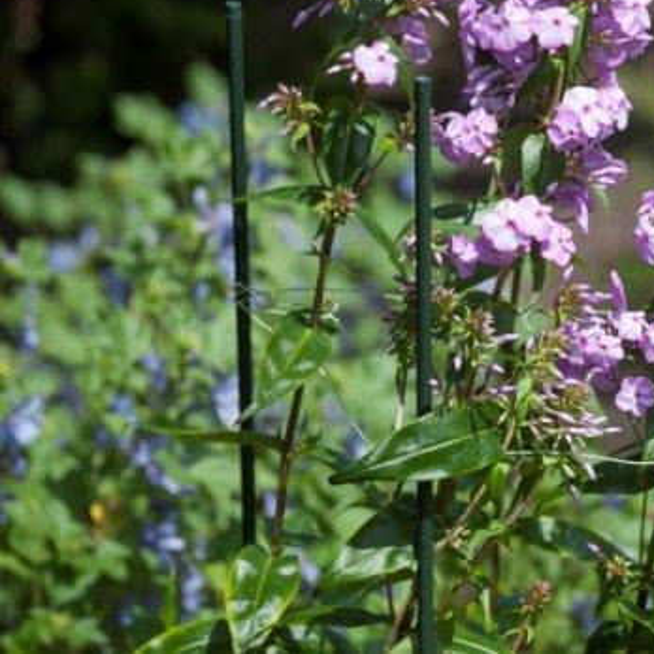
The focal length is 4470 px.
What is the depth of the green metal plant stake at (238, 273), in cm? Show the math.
Edge pixels: (235, 0), (252, 543)
Real span ≈ 28.1 cm
Apparent span = √((252 − 235)² + (543 − 0)²) = 543 px
Distance = focal length × real span ÷ apparent span = 4470 × 28.1 ÷ 543 = 231.3 cm
